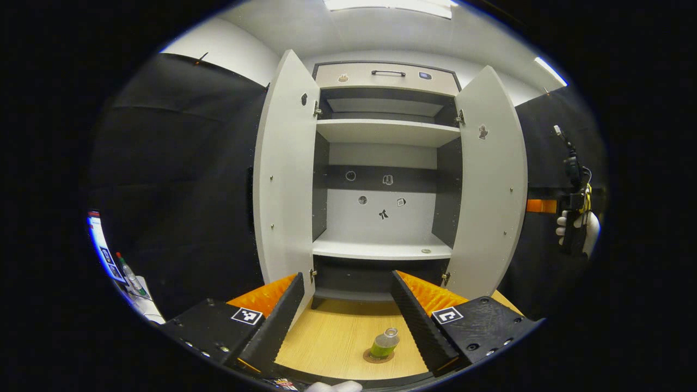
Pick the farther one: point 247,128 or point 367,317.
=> point 247,128
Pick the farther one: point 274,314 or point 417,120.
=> point 417,120
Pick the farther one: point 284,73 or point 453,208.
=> point 453,208
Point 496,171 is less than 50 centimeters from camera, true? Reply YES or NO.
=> YES.
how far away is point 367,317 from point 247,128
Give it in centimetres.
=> 127.5
